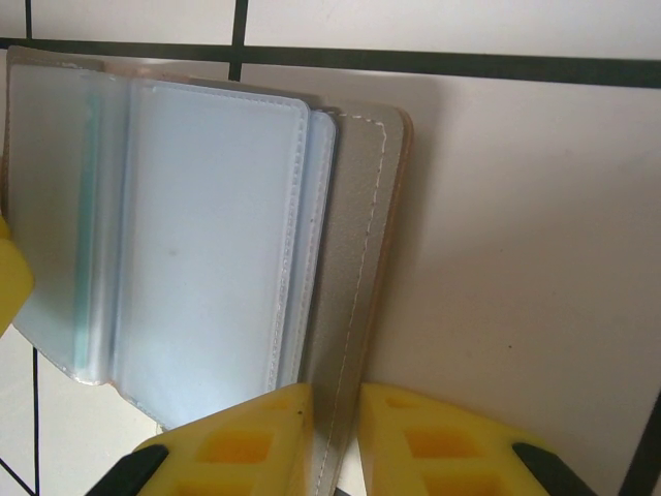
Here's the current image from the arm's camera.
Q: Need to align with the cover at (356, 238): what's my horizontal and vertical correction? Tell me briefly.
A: 0 centimetres to the right and 4 centimetres up, roughly.
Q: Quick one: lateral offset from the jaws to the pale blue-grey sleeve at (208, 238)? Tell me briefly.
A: Best guess: 3 centimetres to the left.
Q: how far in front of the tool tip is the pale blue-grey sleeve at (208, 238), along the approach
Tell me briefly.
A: 2 centimetres or so.
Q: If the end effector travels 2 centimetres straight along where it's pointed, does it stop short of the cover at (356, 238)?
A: no
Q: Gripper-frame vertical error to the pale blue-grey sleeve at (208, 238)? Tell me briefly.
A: Moving 3 centimetres up aligns it.
